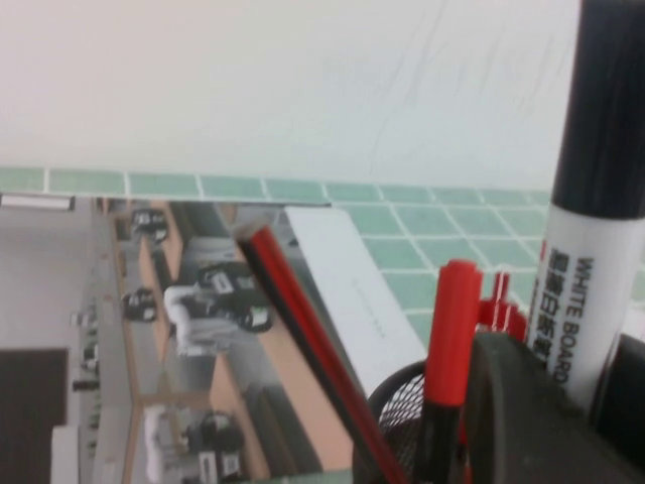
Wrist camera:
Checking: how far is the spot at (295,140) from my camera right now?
19.1 inches.
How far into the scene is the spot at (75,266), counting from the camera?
14.8 inches.
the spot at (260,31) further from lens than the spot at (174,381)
Yes.
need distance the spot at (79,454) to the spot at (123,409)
1.2 inches.
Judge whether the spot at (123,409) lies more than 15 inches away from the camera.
No.
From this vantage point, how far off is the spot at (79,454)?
10.5 inches.
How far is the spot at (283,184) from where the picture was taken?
20.2 inches.
